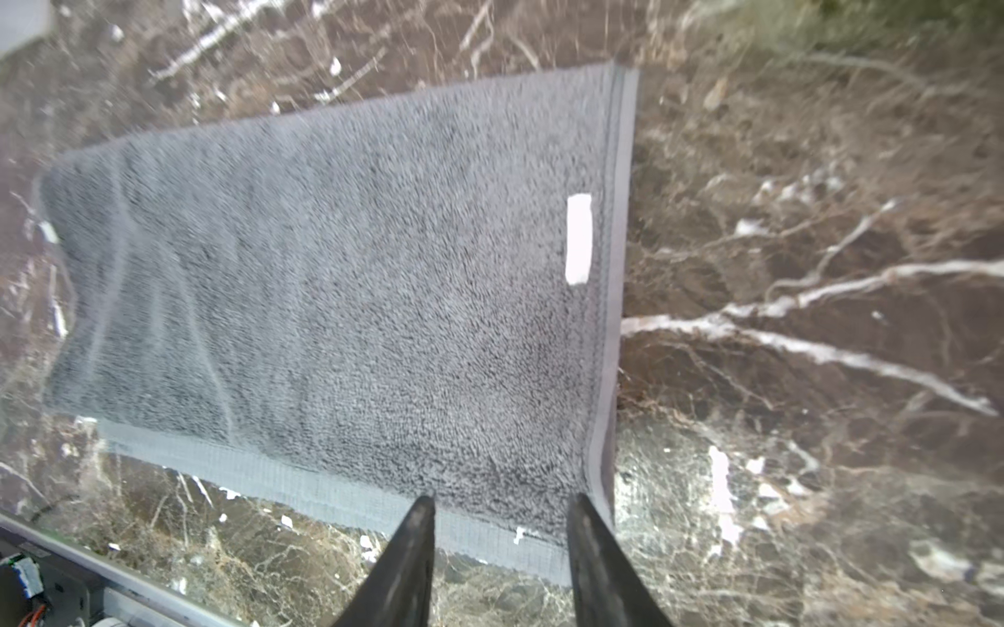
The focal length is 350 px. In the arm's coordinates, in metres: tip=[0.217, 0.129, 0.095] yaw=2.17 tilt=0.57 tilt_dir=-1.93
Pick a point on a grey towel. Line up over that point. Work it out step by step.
Grey towel: at (340, 343)
Going straight down, the gripper lands at: (550, 425)
Offset right in the image ≈ -0.107 m
Offset up in the image ≈ 0.034 m
Image right, in the arm's axes = (cos(yaw), sin(yaw)) = (cos(2.17), sin(2.17)) = (-0.564, 0.826)
Image up, in the arm's axes = (-sin(yaw), cos(yaw)) = (-0.826, -0.564)
Move = offset right × image right + offset up × image up = -0.107 × (-0.564, 0.826) + 0.034 × (-0.826, -0.564) = (0.032, -0.108) m
Target = tip + move = (0.217, 0.129) + (0.032, -0.108) = (0.249, 0.021) m
Distance to move = √(0.032² + (-0.108)²) = 0.113 m
Lined up before the move (within 0.02 m)? 0.113 ≥ 0.02, so no
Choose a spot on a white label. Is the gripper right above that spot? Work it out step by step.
White label: at (580, 203)
Going straight down, the gripper lands at: (550, 425)
Offset right in the image ≈ 0.013 m
Offset up in the image ≈ 0.097 m
Image right, in the arm's axes = (cos(yaw), sin(yaw)) = (cos(2.17), sin(2.17)) = (-0.564, 0.826)
Image up, in the arm's axes = (-sin(yaw), cos(yaw)) = (-0.826, -0.564)
Move = offset right × image right + offset up × image up = 0.013 × (-0.564, 0.826) + 0.097 × (-0.826, -0.564) = (-0.087, -0.044) m
Target = tip + move = (0.217, 0.129) + (-0.087, -0.044) = (0.130, 0.085) m
Distance to move = √((-0.087)² + (-0.044)²) = 0.097 m
Lined up (within 0.02 m)? 0.097 ≥ 0.02, so no
